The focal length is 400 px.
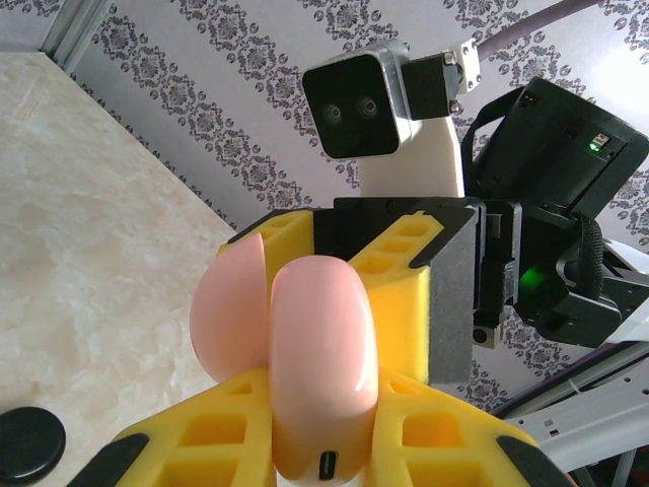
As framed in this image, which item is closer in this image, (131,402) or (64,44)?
(131,402)

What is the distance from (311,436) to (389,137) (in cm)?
12.6

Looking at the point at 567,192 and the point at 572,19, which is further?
the point at 572,19

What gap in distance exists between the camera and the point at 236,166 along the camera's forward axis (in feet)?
2.209

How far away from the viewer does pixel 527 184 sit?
0.667ft

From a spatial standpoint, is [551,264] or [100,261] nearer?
[551,264]

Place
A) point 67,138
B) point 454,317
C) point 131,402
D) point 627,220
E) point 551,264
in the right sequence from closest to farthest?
point 454,317 → point 551,264 → point 131,402 → point 67,138 → point 627,220

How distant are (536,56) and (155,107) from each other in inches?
22.89

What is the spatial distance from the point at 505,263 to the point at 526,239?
9.6cm

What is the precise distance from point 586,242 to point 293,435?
212 mm

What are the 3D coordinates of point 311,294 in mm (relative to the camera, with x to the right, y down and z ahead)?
(-1, 9, 75)

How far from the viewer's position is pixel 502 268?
0.499 ft

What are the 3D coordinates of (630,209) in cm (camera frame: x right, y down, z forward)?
(47.9, -5.7, 60.4)

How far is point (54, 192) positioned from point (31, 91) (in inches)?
7.06

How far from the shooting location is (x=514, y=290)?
6.34 inches

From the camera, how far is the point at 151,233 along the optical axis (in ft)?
1.611

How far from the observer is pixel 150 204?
52.7 centimetres

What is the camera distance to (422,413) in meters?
0.069

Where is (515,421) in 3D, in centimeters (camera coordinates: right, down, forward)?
(21.6, 19.0, 43.0)

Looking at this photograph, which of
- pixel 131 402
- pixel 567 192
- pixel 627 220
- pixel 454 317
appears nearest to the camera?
pixel 454 317

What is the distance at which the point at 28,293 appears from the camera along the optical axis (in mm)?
332

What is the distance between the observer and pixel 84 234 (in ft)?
1.362
